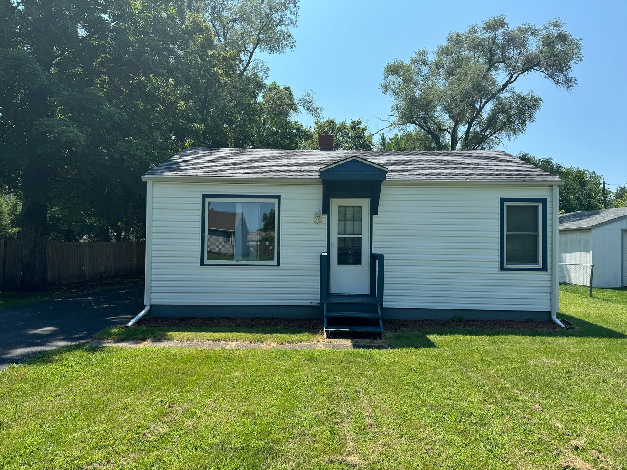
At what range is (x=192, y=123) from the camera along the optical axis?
18.6 metres

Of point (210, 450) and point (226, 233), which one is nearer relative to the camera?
point (210, 450)

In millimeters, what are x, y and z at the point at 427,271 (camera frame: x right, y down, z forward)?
(2571, 818, 8617)

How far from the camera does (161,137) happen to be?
16.1 meters

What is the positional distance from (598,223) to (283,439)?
1706 centimetres

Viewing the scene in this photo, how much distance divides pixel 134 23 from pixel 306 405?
16.1 m

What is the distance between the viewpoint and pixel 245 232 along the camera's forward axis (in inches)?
343

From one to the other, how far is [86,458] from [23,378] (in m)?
2.50

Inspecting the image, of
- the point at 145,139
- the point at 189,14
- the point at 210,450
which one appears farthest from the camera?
the point at 189,14

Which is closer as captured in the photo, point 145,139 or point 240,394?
point 240,394

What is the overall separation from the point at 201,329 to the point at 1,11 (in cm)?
1258

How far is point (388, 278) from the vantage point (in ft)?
28.3

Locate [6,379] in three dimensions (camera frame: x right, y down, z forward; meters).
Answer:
(-3.81, 1.79, 4.75)

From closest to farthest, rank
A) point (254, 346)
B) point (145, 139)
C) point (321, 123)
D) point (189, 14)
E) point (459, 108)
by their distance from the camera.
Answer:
point (254, 346) < point (145, 139) < point (189, 14) < point (459, 108) < point (321, 123)

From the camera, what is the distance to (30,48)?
13195 mm

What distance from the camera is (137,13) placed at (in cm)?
1500

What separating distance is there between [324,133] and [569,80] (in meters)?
21.6

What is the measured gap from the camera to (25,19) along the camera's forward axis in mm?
12672

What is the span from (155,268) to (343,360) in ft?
16.6

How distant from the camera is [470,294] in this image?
8578mm

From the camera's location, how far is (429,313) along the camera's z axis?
28.2ft

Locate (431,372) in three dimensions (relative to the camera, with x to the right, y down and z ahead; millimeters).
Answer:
(1578, 1833, 5113)

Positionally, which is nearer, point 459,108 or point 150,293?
point 150,293
